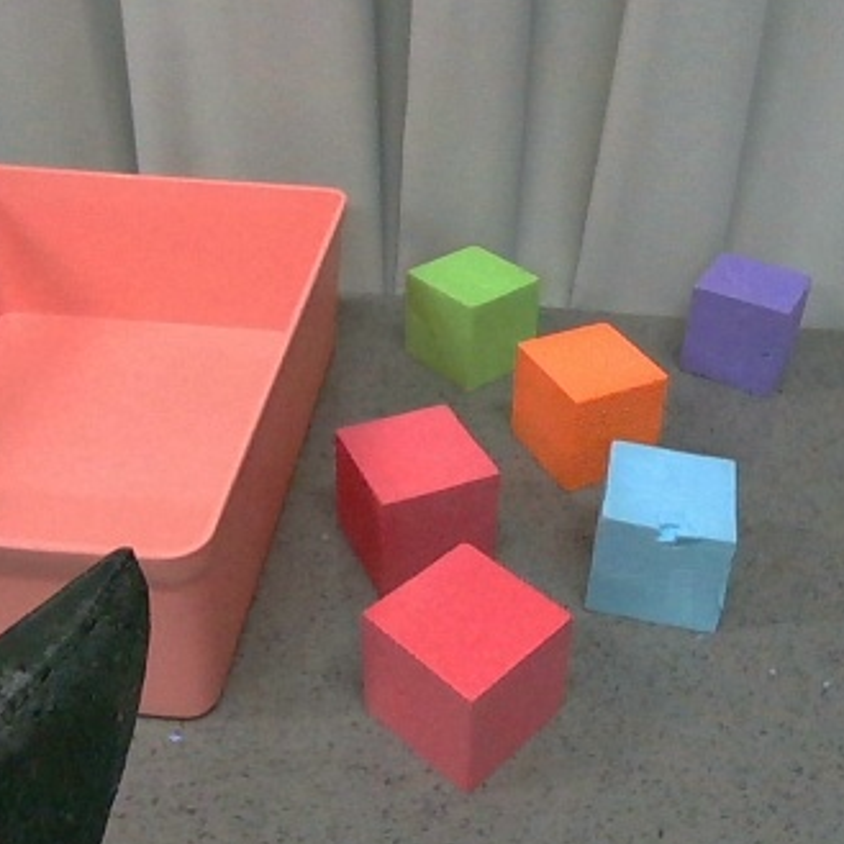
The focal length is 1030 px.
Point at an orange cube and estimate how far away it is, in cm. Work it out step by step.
Position in the image: (586, 388)
Opposite edges: (522, 438), (645, 354)
Span in pixels = sqrt((645 - 522)^2 + (438 - 354)^2) = 149 px
True span: about 8.3 cm
Distance from the camera = focal length * true span / span in pixels = 1030 * 8.3 / 149 = 57.4 cm
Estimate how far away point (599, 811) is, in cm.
39.4
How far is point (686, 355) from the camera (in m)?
0.666
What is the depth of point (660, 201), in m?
0.678
